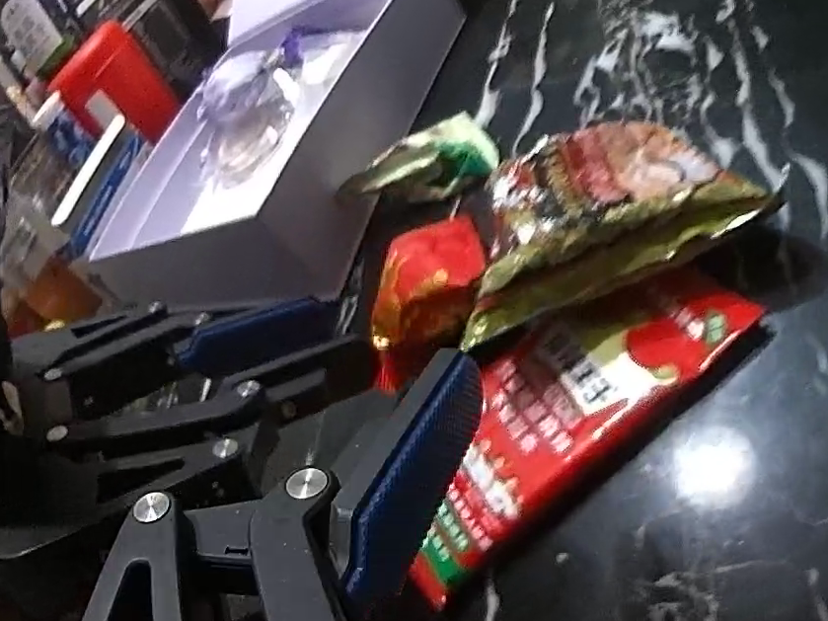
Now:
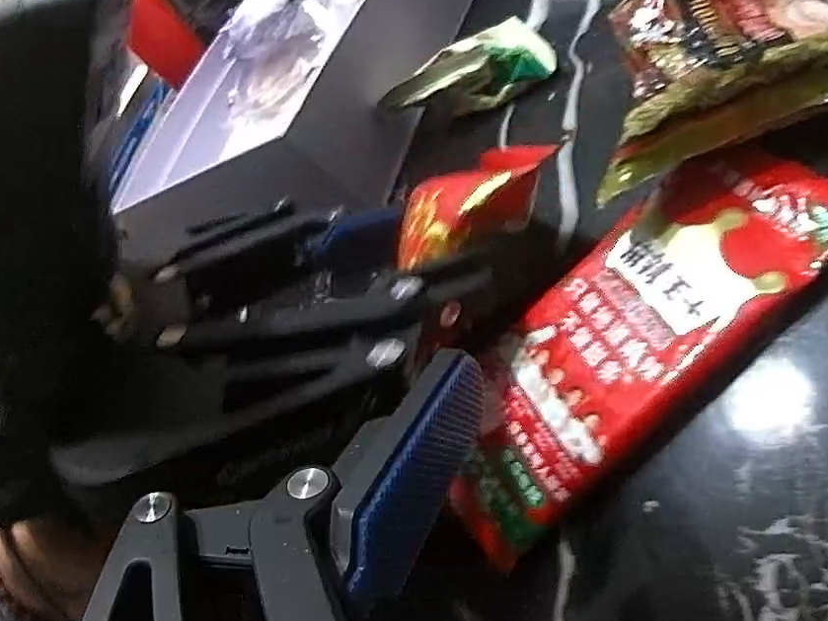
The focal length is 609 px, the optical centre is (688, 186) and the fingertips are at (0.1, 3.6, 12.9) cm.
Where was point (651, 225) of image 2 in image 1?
[569, 322]
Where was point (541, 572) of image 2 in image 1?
[469, 609]
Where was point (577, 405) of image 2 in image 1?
[501, 469]
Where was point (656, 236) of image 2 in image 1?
[573, 331]
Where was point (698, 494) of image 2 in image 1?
[600, 550]
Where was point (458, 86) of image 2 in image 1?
[411, 178]
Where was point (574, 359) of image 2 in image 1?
[500, 431]
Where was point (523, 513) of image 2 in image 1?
[453, 557]
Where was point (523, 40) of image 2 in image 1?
[471, 137]
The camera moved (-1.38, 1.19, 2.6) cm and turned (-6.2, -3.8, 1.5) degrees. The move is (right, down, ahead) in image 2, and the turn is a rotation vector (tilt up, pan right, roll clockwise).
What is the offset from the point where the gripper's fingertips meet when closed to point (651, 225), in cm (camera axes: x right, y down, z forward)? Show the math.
Match in image 1: (569, 322)
Lens distortion: too large to triangulate
Estimated depth ≈ 16.6 cm
Right of the camera = (x - centre x) * depth / focal length = (651 - 688) * 16.6 / 609 = -1.0 cm
Down from the camera = (y - centre y) * depth / focal length = (225 - 186) * 16.6 / 609 = 1.1 cm
Offset = (right, down, depth) - fingertips = (-1.0, 1.1, 16.6) - (0.1, 3.6, 12.9) = (-1.1, -2.5, 3.7) cm
Would the fingertips close on that exact spot? no
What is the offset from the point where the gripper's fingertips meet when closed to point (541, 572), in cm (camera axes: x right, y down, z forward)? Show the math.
Match in image 1: (469, 609)
Lens distortion: too large to triangulate
Estimated depth ≈ 12.7 cm
Right of the camera ≈ -3.7 cm
Down from the camera ≈ 9.6 cm
Offset = (right, down, depth) - fingertips = (-3.7, 9.6, 12.7) - (0.1, 3.6, 12.9) = (-3.8, 6.0, -0.2) cm
Would the fingertips close on that exact spot? no
